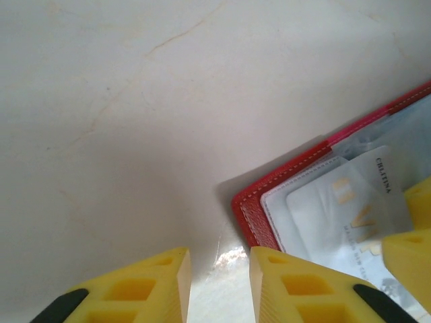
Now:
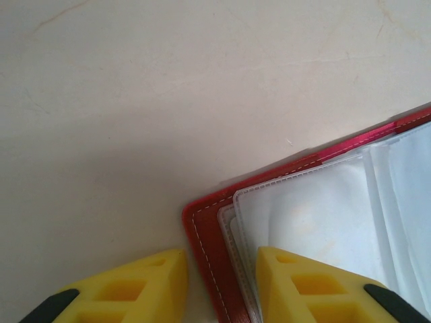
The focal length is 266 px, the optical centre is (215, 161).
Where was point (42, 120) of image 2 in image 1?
[149, 114]
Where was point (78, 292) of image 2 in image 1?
on the gripper
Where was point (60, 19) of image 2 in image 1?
[168, 45]
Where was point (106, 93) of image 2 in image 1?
[193, 99]
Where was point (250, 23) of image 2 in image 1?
[297, 53]
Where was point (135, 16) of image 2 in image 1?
[217, 45]
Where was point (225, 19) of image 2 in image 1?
[279, 50]
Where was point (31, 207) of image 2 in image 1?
[135, 177]
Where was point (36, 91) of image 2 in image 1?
[147, 94]
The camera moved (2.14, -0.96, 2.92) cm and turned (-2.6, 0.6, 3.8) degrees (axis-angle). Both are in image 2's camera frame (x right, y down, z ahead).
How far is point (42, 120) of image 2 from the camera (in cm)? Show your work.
Match in image 1: (149, 114)
Lens distortion: small
Without the rotation = (149, 114) rotated by (2.6, -0.6, -3.8) degrees = (142, 106)
Disparity in x = 142 - 42 = 100 px
Pixels from centre = 142 - 215 = -73 px
Depth = (focal length * move right - pixels from centre * move ahead) / disparity = (266 * 2.14 - (-73) * 2.92) / 100 = (569.24 - (-213.16)) / 100 = 782.4 / 100 = 7.8 cm
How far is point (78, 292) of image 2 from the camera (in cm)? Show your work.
Match in image 1: it moves with the camera, so can't triangulate
Depth ~ 6.2 cm
